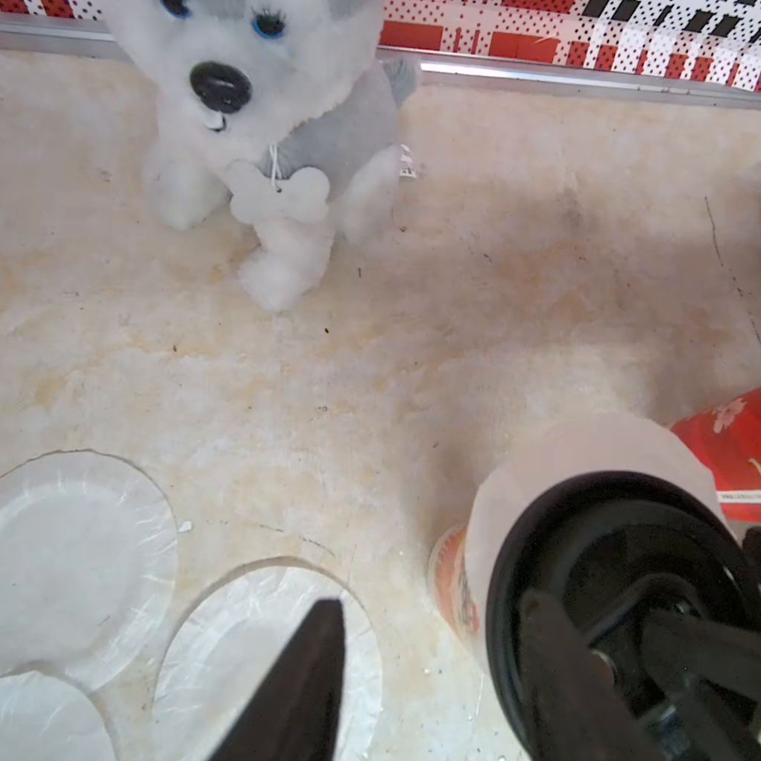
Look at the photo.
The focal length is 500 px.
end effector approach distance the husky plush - 15.7 cm
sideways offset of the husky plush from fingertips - Left 6.9 cm
